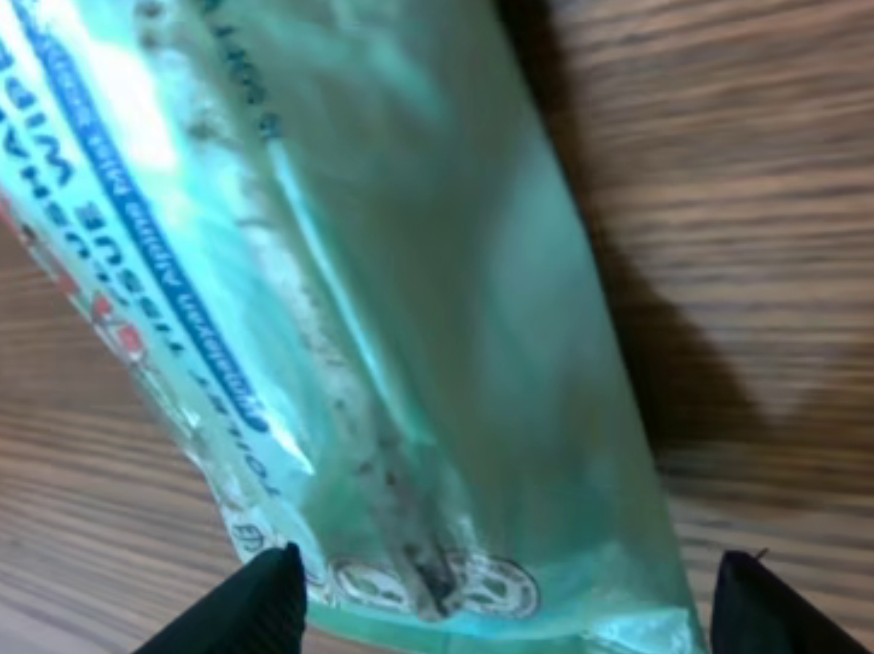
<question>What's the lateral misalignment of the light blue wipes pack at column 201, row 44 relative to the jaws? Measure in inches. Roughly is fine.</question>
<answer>left: 1 in</answer>
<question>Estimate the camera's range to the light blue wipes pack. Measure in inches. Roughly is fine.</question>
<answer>3 in</answer>
